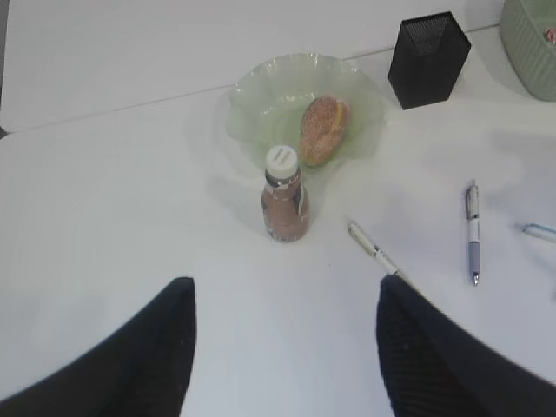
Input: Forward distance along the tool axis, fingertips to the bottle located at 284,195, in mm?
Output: 324 mm
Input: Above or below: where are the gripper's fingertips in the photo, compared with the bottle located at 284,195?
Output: below
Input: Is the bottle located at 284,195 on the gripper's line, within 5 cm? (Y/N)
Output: N
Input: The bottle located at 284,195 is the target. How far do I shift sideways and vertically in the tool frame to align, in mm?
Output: right by 2 mm, down by 91 mm
